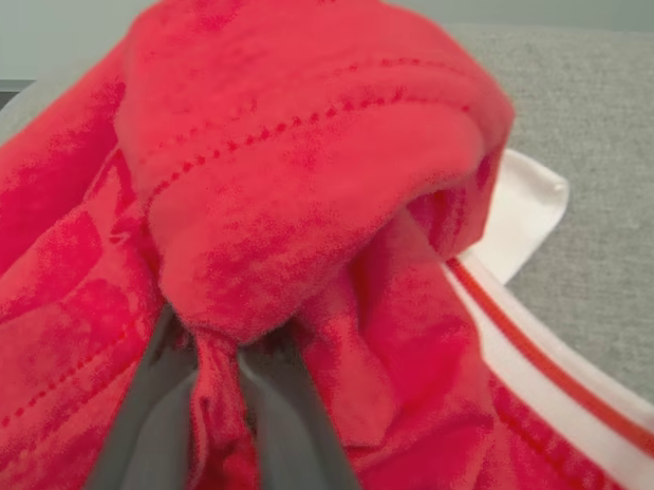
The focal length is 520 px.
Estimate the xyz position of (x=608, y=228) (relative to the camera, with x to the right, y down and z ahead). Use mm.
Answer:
(70, -4, 149)

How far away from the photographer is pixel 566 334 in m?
0.132

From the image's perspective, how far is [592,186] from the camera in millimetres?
158

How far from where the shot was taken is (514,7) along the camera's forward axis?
0.494 m

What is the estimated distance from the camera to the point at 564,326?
13.3cm

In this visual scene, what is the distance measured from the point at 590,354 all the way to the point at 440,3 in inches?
17.30

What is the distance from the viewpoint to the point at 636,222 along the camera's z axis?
15.0 centimetres

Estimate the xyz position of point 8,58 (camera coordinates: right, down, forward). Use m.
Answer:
(-0.395, -0.240, 0.586)

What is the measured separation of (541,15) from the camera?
49.8cm

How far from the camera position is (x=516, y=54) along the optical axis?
0.671 feet

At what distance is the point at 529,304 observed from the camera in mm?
136

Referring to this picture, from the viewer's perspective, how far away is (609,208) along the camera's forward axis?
153mm

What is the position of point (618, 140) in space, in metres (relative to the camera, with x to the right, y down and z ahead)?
(0.083, -0.030, 0.171)
